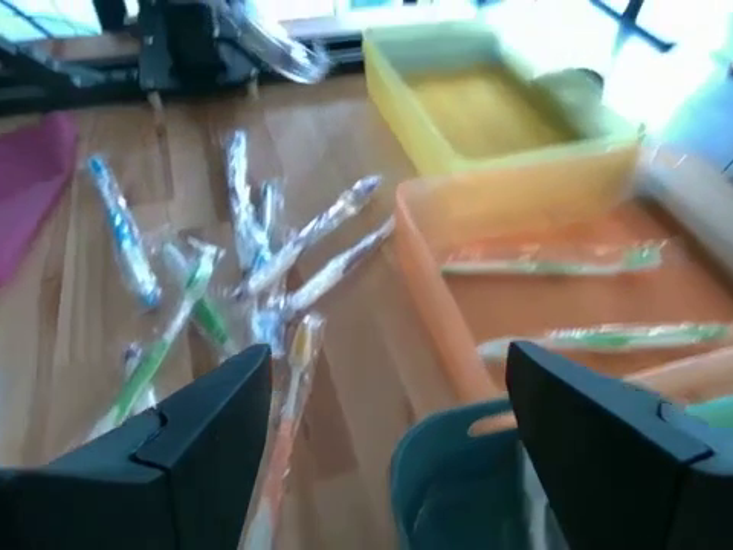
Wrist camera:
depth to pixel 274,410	11.8 inches.
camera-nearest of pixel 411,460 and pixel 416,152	Pixel 411,460.
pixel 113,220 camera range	15.5 inches.
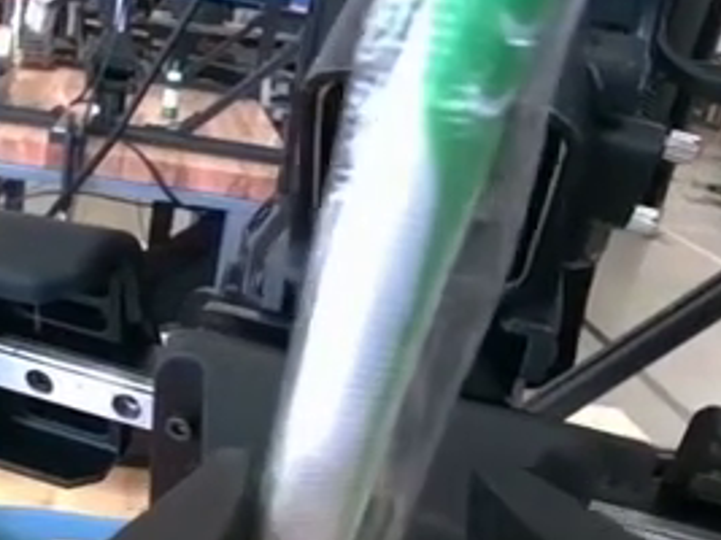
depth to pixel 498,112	2.9 inches.
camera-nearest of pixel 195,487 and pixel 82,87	Pixel 195,487.
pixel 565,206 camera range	6.4 inches.
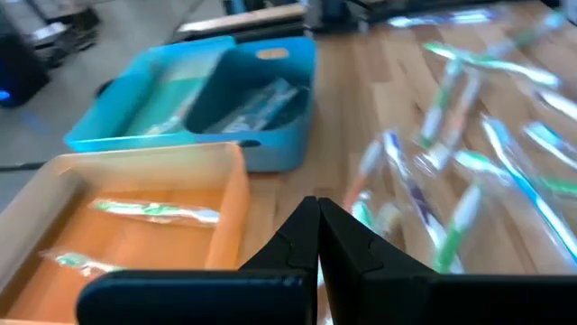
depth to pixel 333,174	13.5 inches.
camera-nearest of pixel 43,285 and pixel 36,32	Pixel 43,285.
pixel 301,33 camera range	23.4 inches.
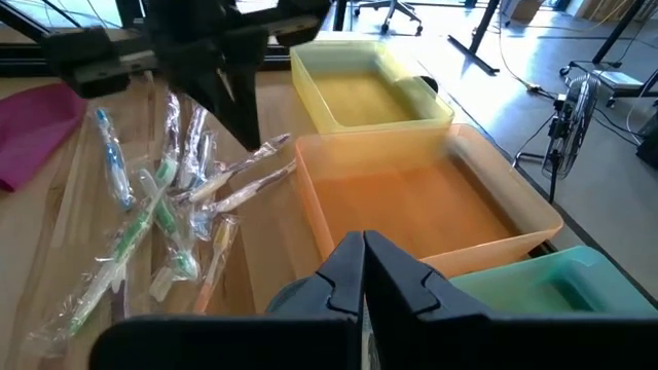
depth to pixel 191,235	12.7 inches.
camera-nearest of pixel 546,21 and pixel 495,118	Pixel 495,118.
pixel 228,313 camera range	11.5 inches.
